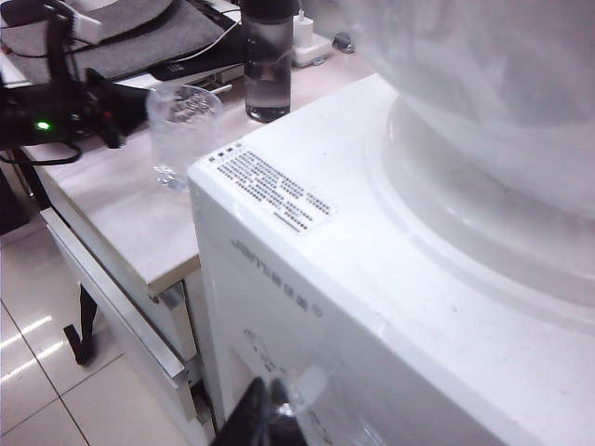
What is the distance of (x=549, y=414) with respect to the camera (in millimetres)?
146

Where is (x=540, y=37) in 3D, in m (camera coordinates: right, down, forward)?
(0.059, -0.046, 0.106)

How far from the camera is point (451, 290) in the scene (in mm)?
181

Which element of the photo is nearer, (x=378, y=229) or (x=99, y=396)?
(x=378, y=229)

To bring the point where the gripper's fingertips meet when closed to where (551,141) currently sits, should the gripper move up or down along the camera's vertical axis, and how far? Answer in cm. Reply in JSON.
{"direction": "up", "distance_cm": 6.1}

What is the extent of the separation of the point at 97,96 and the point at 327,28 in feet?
1.872

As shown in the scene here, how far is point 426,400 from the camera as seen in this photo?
16.4cm

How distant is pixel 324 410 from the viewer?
0.237m

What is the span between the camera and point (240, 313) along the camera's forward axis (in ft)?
0.894

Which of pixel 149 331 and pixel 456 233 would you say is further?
pixel 149 331

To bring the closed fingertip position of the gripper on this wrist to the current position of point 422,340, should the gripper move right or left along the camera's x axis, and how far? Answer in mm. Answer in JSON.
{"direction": "right", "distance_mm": 56}

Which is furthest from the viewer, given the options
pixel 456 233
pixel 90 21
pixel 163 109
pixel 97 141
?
pixel 97 141

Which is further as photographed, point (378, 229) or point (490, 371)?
point (378, 229)

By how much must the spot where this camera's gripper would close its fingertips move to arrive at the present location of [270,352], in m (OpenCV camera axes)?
(-0.011, 0.044, 0.165)

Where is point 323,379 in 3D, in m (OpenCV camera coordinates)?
(0.011, 0.082, 0.220)

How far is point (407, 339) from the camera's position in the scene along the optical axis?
16.6cm

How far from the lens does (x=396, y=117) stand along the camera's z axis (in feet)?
0.805

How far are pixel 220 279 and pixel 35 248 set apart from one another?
1459 mm

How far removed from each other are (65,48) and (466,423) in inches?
17.23

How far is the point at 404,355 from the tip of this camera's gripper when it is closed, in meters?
0.085

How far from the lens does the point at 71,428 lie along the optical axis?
1.044m

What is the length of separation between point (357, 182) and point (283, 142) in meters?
0.054

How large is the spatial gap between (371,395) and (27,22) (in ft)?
2.718

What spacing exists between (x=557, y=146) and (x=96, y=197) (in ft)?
1.680

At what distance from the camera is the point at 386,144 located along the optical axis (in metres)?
0.241

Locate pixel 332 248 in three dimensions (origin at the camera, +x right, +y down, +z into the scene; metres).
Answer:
(0.014, 0.013, 0.197)

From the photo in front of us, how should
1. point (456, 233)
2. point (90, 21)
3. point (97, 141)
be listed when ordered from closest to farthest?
point (456, 233), point (90, 21), point (97, 141)
